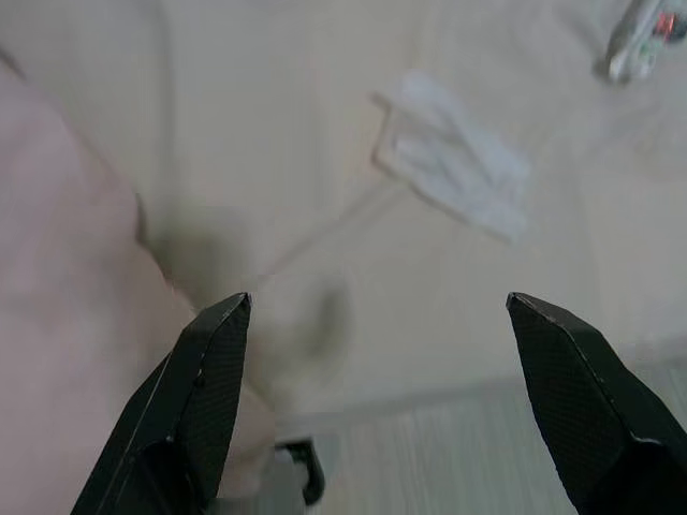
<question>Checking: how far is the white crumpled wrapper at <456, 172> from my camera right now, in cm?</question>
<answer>28.2 centimetres</answer>
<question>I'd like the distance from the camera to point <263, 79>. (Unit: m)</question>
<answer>0.289 metres</answer>
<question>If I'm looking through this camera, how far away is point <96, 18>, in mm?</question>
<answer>292 millimetres</answer>
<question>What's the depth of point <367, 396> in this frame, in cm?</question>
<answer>25.8 centimetres</answer>
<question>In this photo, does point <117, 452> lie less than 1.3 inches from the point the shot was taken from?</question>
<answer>No</answer>
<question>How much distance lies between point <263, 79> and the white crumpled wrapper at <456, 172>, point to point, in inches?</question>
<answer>5.6 inches</answer>
